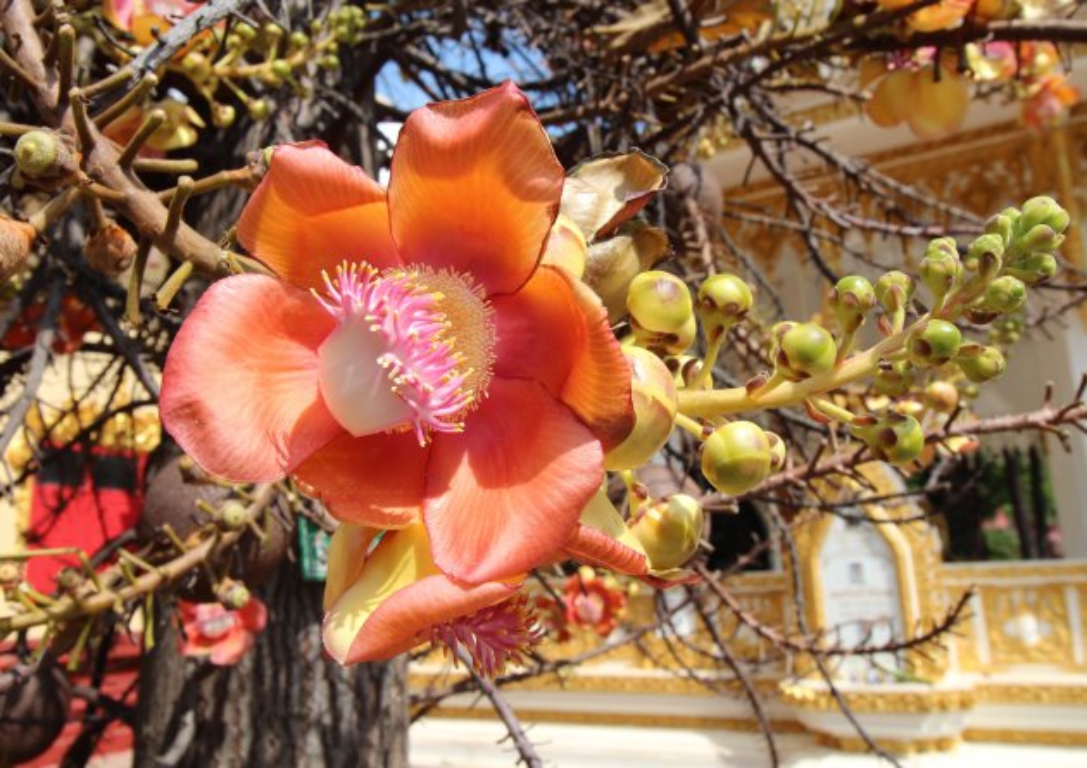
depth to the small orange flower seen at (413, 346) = 28.2 cm
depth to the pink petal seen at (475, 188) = 28.9 cm
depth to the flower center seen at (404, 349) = 28.0 cm
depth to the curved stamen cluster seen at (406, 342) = 28.1 cm
